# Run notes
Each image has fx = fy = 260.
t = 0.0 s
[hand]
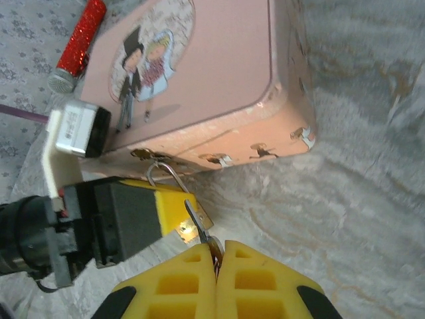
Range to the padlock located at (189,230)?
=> Approx. 202 mm
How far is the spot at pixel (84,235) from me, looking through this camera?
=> Approx. 162 mm
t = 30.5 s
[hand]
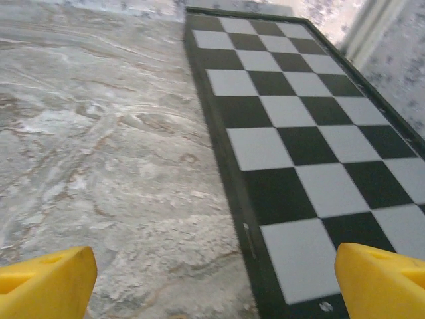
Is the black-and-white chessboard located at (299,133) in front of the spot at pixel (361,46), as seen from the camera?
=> Yes
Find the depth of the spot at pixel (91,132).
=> Approx. 223 mm
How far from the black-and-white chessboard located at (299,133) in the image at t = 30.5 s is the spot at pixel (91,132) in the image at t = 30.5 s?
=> Approx. 174 mm
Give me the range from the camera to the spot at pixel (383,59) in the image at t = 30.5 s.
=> Approx. 409 mm
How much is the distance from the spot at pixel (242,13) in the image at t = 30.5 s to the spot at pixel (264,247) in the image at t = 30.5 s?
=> Approx. 302 mm
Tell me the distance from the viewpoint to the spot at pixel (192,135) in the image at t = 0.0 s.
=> Approx. 176 mm
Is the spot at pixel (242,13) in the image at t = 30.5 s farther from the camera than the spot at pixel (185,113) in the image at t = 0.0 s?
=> Yes
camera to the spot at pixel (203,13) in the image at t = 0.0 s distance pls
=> Approx. 192 mm
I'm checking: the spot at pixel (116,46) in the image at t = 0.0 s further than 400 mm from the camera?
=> No
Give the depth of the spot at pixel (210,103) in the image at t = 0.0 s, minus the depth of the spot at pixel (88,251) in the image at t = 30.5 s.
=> 69 mm
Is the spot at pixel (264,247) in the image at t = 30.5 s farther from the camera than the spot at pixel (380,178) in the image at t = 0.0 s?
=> No
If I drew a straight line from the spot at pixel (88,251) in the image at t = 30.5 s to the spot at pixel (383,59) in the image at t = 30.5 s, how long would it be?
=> Approx. 486 mm
